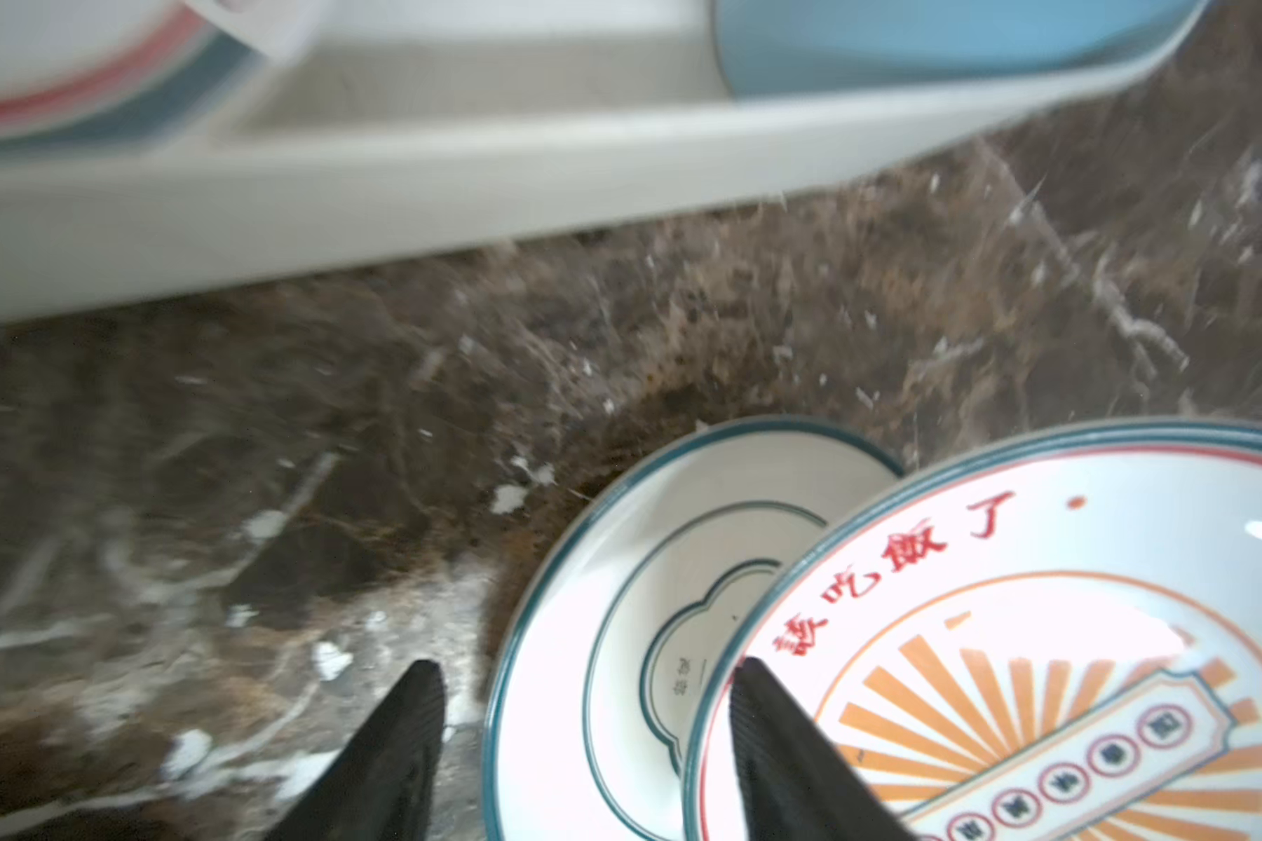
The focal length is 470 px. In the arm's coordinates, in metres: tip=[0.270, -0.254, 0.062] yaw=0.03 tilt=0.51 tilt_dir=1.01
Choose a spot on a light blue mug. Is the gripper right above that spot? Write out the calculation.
Light blue mug: pixel (792, 45)
Where the gripper would land: (534, 604)
Offset right in the picture ≈ 0.062 m
Offset up in the picture ≈ 0.138 m
Picture right, in the arm's axes = (cos(yaw), sin(yaw)) = (cos(0.03), sin(0.03)) = (1.000, 0.030)
Picture up, in the arm's axes = (-sin(yaw), cos(yaw)) = (-0.030, 1.000)
Move = offset right * picture right + offset up * picture up = 0.062 * (1.000, 0.030) + 0.138 * (-0.030, 1.000) = (0.058, 0.140) m
Goal = tip + move = (0.270, -0.254) + (0.058, 0.140) = (0.328, -0.114) m
Length of the move = sqrt(0.058^2 + 0.140^2) = 0.152 m
Lined up (within 0.02 m)? 0.152 >= 0.02, so no
